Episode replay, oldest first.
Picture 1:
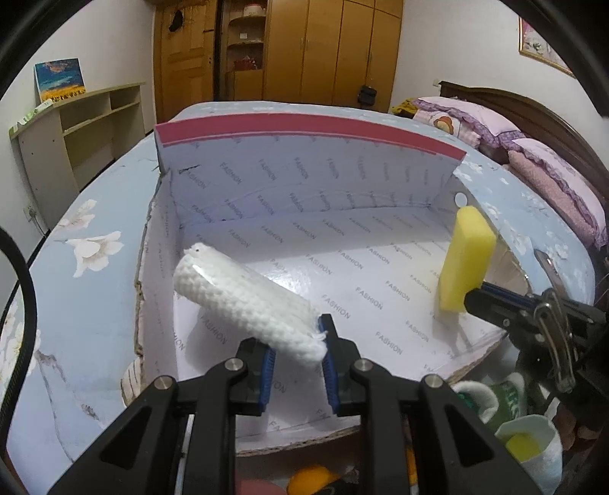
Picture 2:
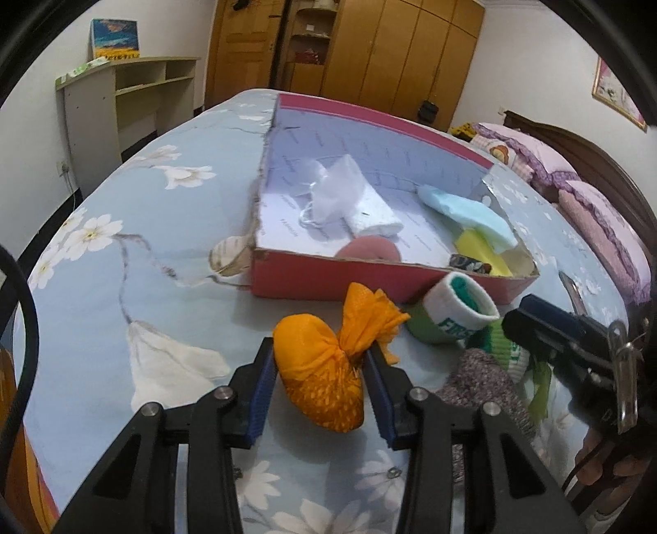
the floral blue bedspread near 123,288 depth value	13 centimetres
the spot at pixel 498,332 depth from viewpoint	15 centimetres
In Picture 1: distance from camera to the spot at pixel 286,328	9 centimetres
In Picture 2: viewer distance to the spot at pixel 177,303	14 centimetres
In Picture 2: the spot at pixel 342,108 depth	20 centimetres
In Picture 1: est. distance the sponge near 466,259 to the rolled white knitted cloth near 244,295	14 centimetres
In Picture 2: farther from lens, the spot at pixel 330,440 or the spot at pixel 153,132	the spot at pixel 153,132
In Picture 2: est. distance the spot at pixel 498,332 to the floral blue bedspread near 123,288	26 centimetres
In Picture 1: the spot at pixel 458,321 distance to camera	15 centimetres
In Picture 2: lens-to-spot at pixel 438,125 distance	239 centimetres
